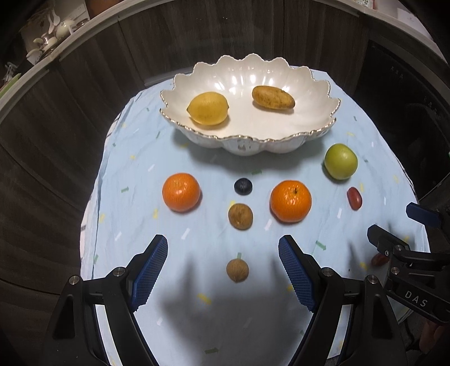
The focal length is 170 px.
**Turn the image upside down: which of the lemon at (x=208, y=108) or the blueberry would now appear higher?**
the blueberry

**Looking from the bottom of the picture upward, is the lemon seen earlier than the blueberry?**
no

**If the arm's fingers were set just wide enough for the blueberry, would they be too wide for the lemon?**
no

